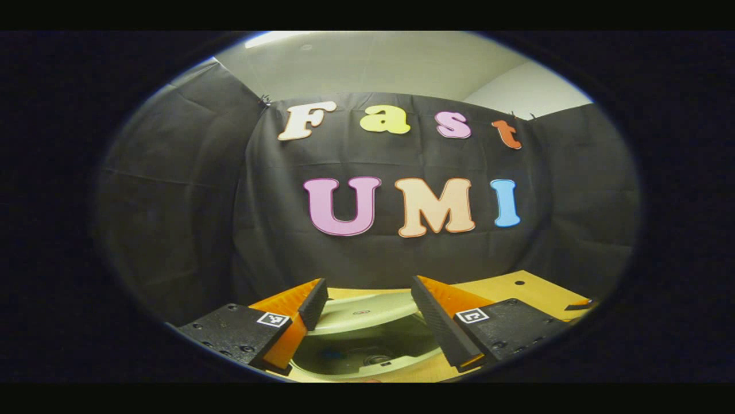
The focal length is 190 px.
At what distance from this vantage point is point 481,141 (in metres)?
0.777

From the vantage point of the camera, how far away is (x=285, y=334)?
0.062 meters

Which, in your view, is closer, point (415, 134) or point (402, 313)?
point (402, 313)

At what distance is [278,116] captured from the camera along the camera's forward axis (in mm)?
827

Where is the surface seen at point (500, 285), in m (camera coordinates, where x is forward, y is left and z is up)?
(0.643, -0.668, -0.434)

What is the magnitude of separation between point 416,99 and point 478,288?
121.3 centimetres

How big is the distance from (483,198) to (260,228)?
3.577 feet

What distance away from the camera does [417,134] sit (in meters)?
0.820

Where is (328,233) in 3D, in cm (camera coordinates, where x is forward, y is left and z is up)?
(76.4, 17.0, -12.1)

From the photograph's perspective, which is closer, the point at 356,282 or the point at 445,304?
the point at 445,304

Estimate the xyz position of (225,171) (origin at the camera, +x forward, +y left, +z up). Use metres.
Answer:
(0.646, 0.676, 0.203)

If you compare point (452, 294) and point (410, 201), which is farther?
point (410, 201)

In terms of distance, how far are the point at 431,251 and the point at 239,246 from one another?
940 millimetres

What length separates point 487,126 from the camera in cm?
78.3

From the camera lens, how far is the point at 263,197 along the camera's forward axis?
2.546 ft

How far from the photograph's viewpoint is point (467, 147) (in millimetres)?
784

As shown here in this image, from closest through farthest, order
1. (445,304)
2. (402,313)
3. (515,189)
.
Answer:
1. (445,304)
2. (402,313)
3. (515,189)

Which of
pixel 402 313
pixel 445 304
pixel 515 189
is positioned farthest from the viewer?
pixel 515 189

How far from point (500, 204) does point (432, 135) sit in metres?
0.526

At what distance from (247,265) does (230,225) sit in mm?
250

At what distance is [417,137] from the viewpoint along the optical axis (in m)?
0.817

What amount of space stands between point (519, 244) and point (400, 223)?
691 millimetres

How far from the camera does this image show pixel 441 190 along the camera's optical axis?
76.7 centimetres
